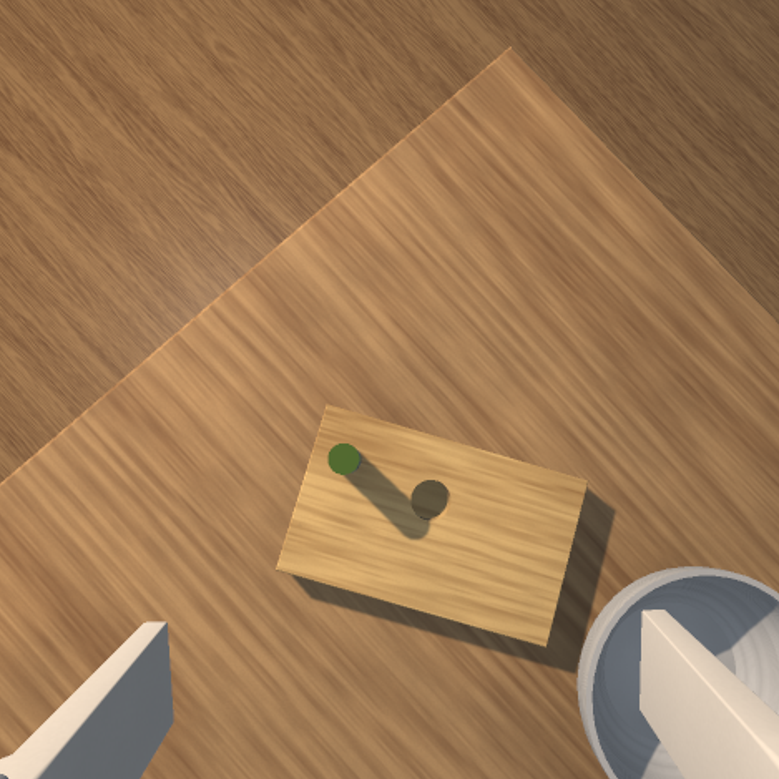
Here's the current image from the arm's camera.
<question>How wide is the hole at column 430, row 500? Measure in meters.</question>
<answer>0.019m</answer>
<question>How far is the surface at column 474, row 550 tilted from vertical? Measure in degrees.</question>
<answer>90 degrees</answer>
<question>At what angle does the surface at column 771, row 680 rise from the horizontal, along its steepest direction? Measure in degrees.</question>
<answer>50 degrees</answer>
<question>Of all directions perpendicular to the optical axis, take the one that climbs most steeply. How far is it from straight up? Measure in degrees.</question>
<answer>83 degrees</answer>
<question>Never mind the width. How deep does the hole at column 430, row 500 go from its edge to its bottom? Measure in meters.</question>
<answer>0.013m</answer>
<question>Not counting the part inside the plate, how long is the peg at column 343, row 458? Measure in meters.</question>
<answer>0.030m</answer>
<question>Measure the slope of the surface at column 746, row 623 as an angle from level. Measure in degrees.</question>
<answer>46 degrees</answer>
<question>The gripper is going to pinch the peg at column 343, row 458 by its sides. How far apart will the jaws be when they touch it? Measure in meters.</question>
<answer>0.013m</answer>
